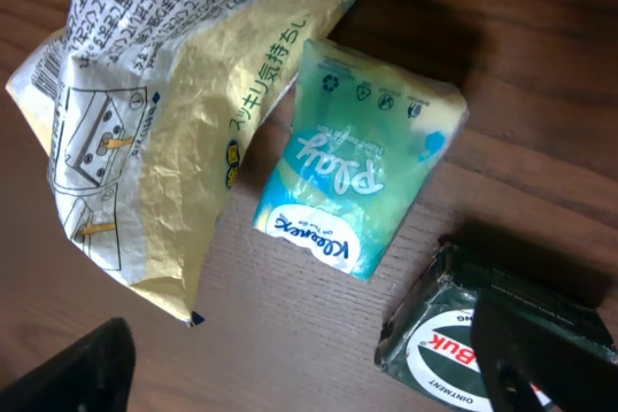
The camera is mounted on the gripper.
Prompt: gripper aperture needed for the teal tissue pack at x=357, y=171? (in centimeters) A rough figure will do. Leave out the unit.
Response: 4

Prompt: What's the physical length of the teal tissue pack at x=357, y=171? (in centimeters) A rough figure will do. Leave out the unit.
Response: 7

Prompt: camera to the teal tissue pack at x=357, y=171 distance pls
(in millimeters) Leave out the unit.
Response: 116

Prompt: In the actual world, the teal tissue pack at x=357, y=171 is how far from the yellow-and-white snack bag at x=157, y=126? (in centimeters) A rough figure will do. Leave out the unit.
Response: 6

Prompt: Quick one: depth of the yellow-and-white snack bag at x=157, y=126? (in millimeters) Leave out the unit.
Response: 106

